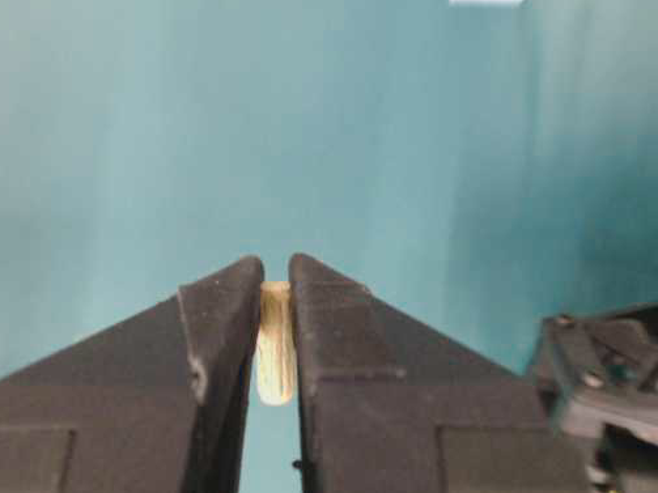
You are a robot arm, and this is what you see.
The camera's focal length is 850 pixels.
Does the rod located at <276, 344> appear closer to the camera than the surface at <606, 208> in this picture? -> yep
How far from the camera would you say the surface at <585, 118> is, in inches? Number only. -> 12.0
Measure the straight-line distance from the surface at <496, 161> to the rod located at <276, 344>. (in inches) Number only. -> 7.0
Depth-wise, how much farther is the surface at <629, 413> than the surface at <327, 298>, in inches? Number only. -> 4.1
